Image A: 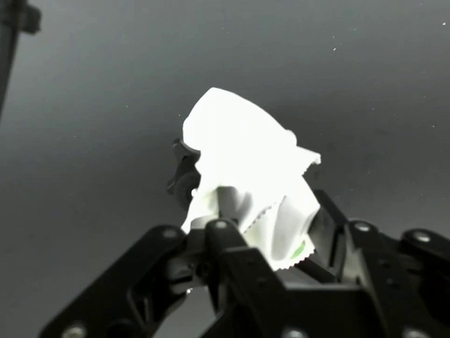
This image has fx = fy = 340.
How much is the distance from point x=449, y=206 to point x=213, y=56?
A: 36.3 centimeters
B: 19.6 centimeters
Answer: A
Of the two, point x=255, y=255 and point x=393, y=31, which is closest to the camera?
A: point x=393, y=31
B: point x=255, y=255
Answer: B
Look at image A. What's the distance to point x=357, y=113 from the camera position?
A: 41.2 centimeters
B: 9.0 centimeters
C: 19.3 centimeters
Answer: A
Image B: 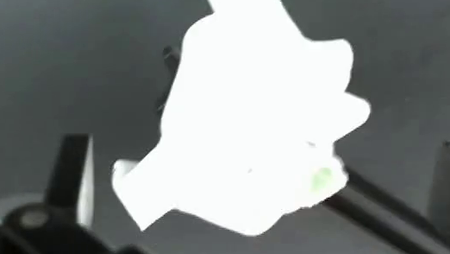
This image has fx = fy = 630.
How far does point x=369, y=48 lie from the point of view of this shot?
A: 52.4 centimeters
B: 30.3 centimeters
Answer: A
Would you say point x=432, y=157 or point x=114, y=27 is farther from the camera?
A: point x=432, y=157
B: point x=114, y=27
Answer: A
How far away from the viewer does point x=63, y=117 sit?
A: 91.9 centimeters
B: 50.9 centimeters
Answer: B
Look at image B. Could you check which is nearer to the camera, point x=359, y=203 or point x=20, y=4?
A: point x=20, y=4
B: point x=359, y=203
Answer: A
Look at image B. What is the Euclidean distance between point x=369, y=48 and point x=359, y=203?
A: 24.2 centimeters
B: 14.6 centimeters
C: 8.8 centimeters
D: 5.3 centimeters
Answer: B
